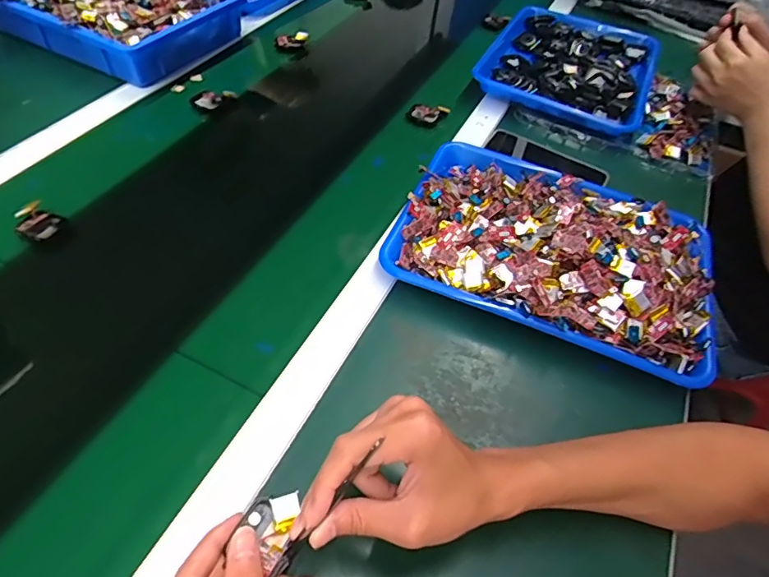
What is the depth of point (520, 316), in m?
0.518
